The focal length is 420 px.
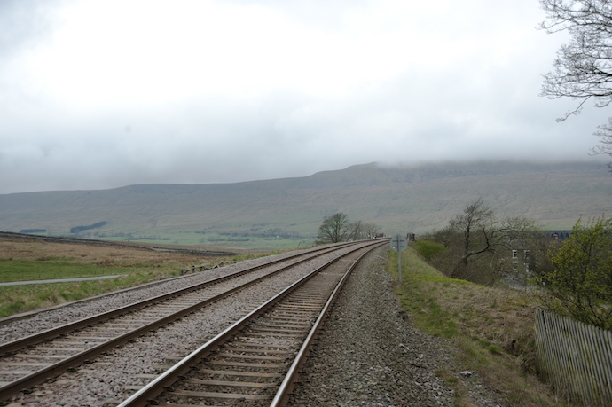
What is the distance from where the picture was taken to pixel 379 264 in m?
30.3

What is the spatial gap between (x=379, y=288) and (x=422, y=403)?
12378 mm

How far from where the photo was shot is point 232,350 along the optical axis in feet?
26.9

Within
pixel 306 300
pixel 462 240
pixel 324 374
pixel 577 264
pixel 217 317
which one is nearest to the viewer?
pixel 324 374

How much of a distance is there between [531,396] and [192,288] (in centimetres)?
1184

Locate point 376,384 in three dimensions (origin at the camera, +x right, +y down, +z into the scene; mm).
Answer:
(1186, 3044, 7035)

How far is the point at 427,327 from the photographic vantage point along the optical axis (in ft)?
40.3

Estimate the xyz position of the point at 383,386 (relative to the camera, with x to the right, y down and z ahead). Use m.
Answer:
(1.29, 3.04, 6.97)

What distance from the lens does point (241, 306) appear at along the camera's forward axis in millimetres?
12812

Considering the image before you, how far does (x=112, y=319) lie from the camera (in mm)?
10508

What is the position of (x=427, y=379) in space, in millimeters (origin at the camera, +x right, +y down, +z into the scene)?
(2215, 3205, 7594)

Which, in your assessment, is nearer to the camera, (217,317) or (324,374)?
(324,374)

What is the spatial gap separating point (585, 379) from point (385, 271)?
18.2 metres

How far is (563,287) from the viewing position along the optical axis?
9.36m

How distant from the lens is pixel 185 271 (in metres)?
24.6

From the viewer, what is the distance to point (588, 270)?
8.77 meters

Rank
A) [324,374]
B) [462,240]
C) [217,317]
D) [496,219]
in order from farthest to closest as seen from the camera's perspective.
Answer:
[462,240] → [496,219] → [217,317] → [324,374]

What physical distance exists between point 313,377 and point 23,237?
82.9m

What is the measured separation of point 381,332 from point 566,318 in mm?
4155

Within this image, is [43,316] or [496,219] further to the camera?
[496,219]

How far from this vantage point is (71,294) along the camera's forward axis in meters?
14.8

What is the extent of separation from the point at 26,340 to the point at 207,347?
11.8 feet

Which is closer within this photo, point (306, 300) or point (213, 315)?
point (213, 315)
